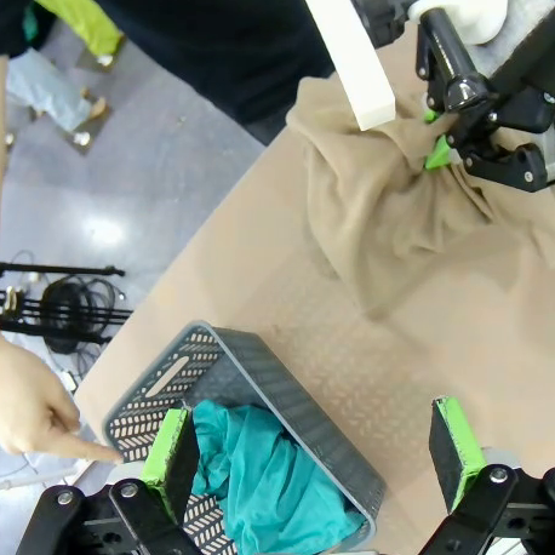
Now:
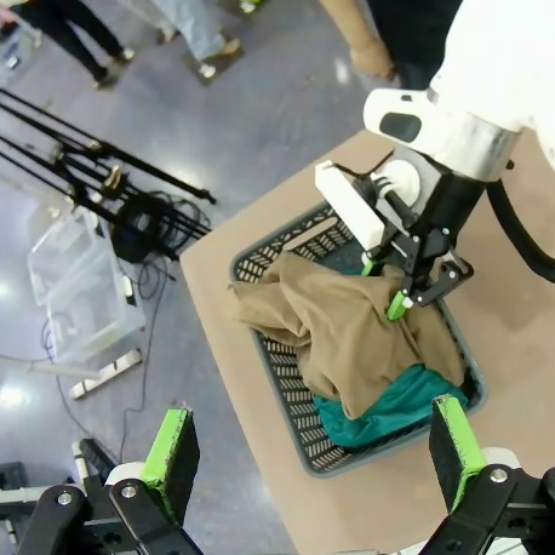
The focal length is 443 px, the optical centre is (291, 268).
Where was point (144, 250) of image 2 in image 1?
[73, 340]
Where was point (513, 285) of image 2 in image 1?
[396, 368]
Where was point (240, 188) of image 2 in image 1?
[144, 253]
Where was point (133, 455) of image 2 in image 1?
hidden
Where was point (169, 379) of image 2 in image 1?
hidden
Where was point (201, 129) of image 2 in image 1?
[92, 201]
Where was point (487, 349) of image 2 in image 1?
[384, 441]
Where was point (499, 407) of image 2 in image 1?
[413, 494]
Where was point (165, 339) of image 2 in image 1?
hidden
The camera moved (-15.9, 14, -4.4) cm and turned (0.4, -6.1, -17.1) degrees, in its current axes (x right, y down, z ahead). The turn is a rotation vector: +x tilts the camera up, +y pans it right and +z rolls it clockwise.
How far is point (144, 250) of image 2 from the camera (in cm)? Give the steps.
Match in image 1: (73, 340)
Lens distortion: too large to triangulate
Depth ≈ 192.1 cm
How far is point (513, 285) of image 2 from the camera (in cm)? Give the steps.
Match in image 1: (396, 368)
Lens distortion: too large to triangulate
Depth ≈ 54.2 cm
